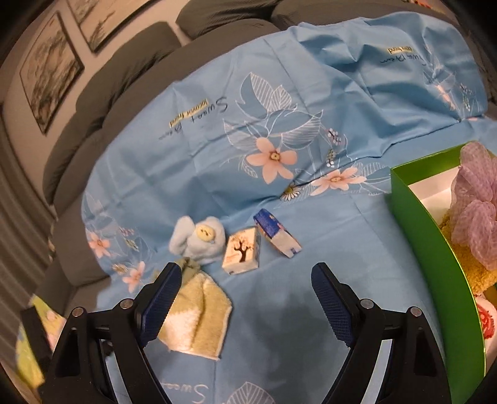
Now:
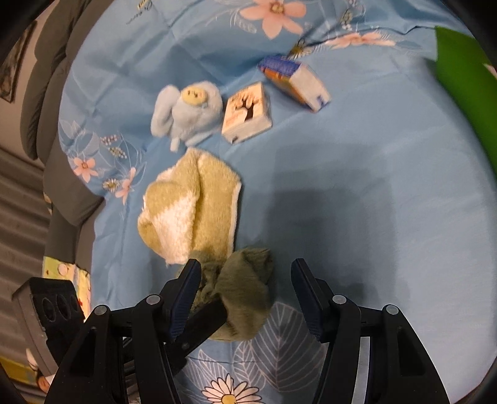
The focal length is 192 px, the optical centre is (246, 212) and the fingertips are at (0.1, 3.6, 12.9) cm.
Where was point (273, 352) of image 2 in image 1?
out of view
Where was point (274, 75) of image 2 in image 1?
[262, 231]
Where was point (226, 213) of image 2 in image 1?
[219, 325]
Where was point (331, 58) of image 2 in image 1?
[310, 206]
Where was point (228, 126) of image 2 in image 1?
[227, 263]
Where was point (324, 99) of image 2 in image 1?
[296, 250]
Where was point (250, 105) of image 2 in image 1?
[245, 249]
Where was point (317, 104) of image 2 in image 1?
[290, 253]
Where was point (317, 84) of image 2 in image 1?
[291, 240]
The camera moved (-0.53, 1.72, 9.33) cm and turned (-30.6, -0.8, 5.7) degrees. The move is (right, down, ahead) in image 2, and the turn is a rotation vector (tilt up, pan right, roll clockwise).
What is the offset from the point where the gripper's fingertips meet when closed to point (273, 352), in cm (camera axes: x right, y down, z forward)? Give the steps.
Match in image 1: out of view, so can't triangulate
Depth by eye ≈ 11.4 cm
Right of the camera ≈ 2.0 cm
Down from the camera ≈ 10.4 cm
Offset = (right, down, depth) - fingertips = (2.0, 10.4, 11.4) - (0.1, 3.6, 12.9) = (1.9, 6.8, -1.5) cm
Between the fingers? no
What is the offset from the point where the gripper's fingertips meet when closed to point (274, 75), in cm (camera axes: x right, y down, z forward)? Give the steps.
Match in image 1: (262, 231)
Lens distortion: too large to triangulate
Depth by eye ≈ 14.9 cm
Right of the camera ≈ 2.6 cm
Down from the camera ≈ -13.2 cm
Offset = (right, down, depth) - fingertips = (2.6, -13.2, 14.9) - (0.1, 3.6, 12.9) = (2.5, -16.8, 2.0) cm
Between the fingers? no
